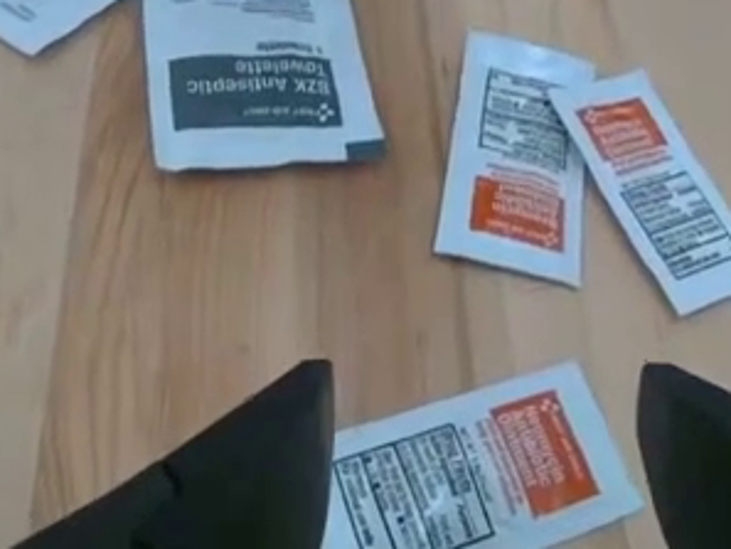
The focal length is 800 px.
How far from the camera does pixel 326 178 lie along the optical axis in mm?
174

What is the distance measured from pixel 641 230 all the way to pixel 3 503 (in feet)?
0.46

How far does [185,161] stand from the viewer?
6.61 inches

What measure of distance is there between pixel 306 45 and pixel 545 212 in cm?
6.8

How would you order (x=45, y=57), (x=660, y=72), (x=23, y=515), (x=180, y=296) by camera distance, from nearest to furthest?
(x=23, y=515) < (x=180, y=296) < (x=45, y=57) < (x=660, y=72)

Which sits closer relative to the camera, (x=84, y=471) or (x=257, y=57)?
(x=84, y=471)

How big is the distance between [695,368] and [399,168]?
0.254 ft

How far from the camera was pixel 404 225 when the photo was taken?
172mm

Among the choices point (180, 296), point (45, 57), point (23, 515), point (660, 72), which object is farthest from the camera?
point (660, 72)

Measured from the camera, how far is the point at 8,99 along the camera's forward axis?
0.557 ft

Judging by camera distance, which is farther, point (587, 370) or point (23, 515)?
point (587, 370)

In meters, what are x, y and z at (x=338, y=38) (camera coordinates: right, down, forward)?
(-0.006, -0.057, 0.192)

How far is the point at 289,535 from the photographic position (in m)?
0.08

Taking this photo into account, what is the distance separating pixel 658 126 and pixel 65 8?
0.473 feet

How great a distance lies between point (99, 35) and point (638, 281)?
0.13 meters

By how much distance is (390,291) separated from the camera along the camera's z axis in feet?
0.54

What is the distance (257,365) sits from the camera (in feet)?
0.50

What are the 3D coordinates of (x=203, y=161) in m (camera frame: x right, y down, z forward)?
(-0.034, -0.024, 0.169)

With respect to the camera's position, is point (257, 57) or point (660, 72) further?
point (660, 72)

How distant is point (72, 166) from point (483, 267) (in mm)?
87

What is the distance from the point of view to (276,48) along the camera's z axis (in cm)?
18.6

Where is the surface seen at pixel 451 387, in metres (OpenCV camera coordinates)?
(0.017, 0.022, 0.157)

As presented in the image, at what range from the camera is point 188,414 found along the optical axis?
0.479ft
